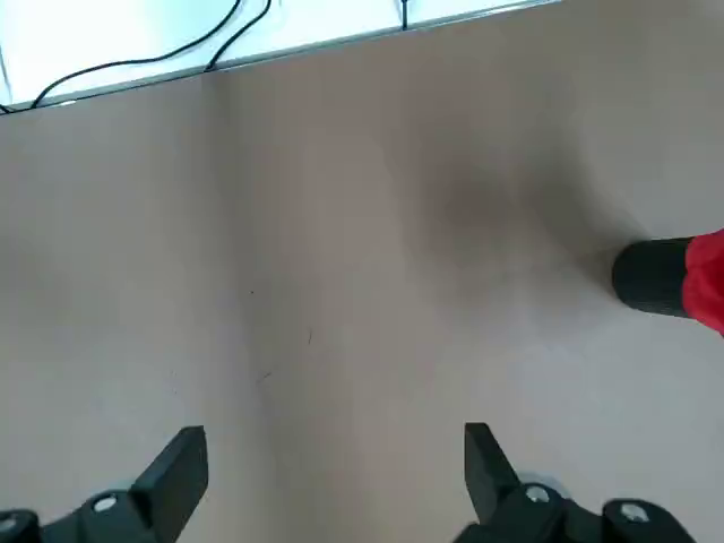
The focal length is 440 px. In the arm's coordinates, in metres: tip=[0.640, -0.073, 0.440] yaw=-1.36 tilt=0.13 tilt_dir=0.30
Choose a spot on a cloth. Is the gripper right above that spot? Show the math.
Cloth: at (705, 253)
Spot straight below the gripper: (362, 317)
Offset right in the image ≈ 0.238 m
Offset up in the image ≈ 0.068 m
Image right, in the arm's axes = (cos(yaw), sin(yaw)) = (cos(-1.36), sin(-1.36)) = (0.209, -0.978)
Image up, in the arm's axes = (-sin(yaw), cos(yaw)) = (0.978, 0.209)
Move = offset right · image right + offset up · image up = 0.238 · (0.209, -0.978) + 0.068 · (0.978, 0.209) = (0.116, -0.219) m
Goal = tip + move = (0.640, -0.073) + (0.116, -0.219) = (0.756, -0.292) m
Length of the move = √(0.116² + (-0.219)²) = 0.248 m
Lined up (within 0.02 m)? 0.248 ≥ 0.02, so no
